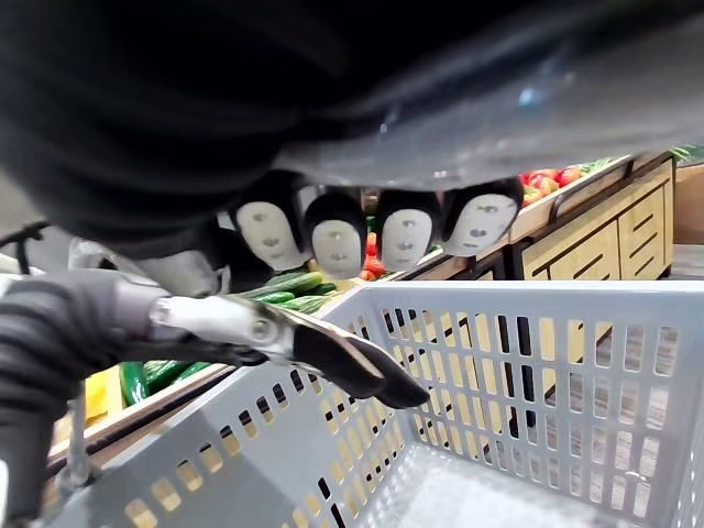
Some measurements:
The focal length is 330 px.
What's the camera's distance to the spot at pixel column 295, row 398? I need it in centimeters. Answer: 26 cm from the camera.
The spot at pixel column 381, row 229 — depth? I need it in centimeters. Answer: The depth is 9 cm.
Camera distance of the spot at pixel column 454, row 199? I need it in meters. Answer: Estimated at 0.08 m.
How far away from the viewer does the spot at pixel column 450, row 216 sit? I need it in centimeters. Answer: I'd estimate 9 cm.
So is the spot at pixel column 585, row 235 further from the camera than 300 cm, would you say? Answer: No.
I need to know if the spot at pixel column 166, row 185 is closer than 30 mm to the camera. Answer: No.
